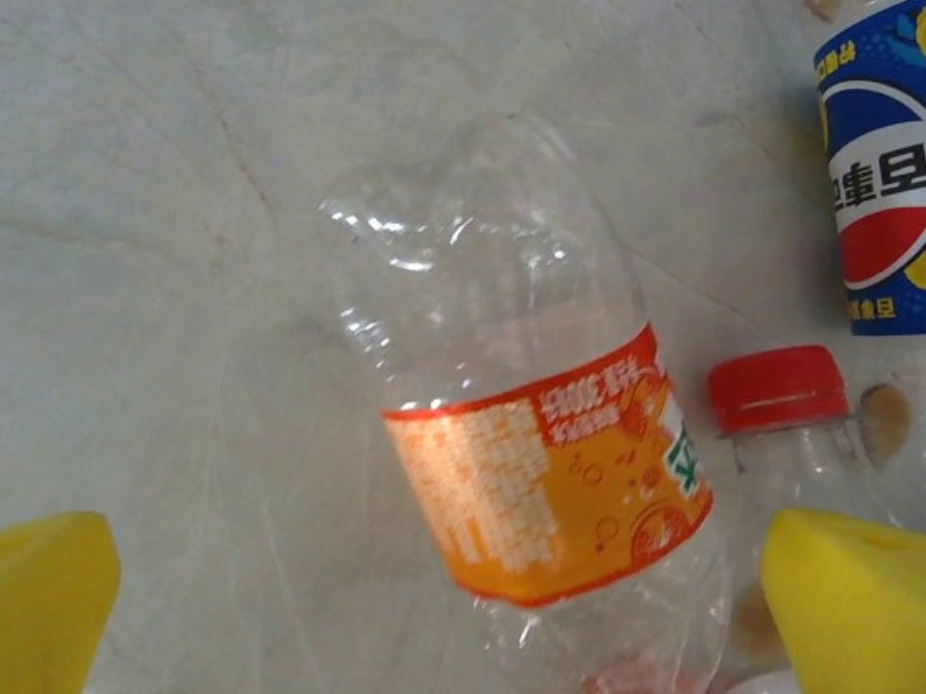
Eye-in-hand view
[request] Would the red-capped bottle at column 777, row 387 appear on the right or left if this photo were shown unmirrored?
[reply] Right.
[request] After mirroring the image left-to-right, on which side of the gripper, right or left, would the blue Pepsi-labelled bottle at column 902, row 183 sit?
[reply] Left.
[request] From the camera's view, does the blue Pepsi-labelled bottle at column 902, row 183 add to the count of things on the gripper's left side?
[reply] No.
